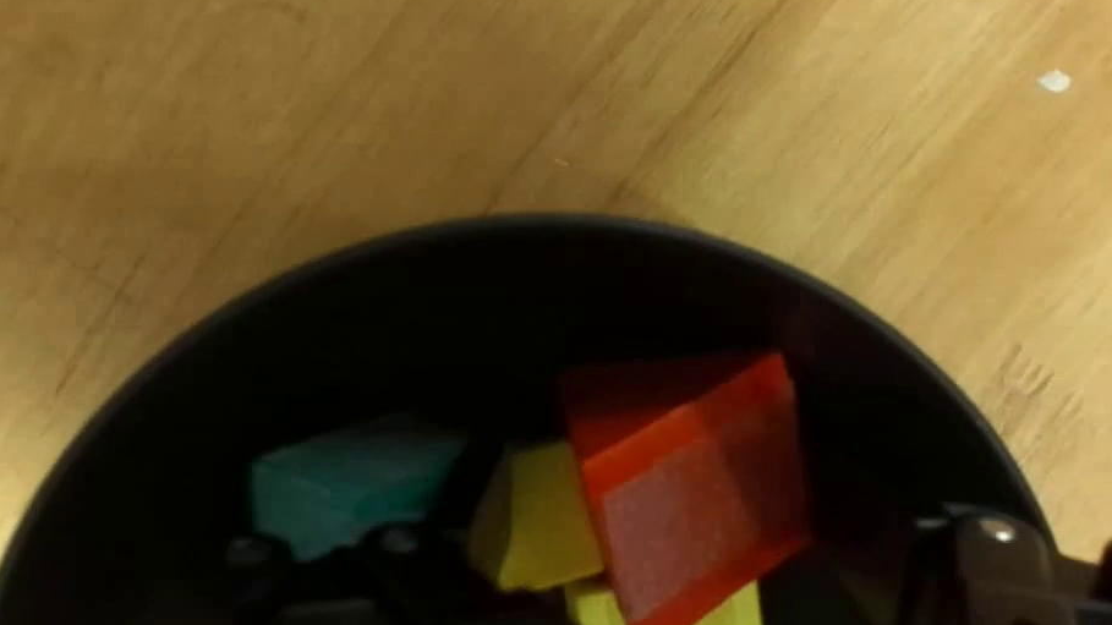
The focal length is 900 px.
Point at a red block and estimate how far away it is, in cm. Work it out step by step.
Pixel: (683, 434)
Edge pixels: (667, 361), (731, 594)
Size in the image = sqrt((731 - 667)^2 + (594 - 361)^2) = 242 px
Actual size ≈ 4.2 cm
Depth = focal length * actual size / size in the image = 900 * 4.2 / 242 = 15.6 cm
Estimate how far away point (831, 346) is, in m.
0.146
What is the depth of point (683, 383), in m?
0.156
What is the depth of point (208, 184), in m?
0.183
